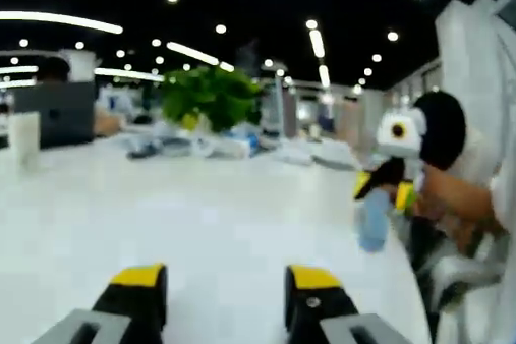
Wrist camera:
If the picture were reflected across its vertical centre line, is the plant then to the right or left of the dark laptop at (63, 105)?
left
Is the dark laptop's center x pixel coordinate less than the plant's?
yes
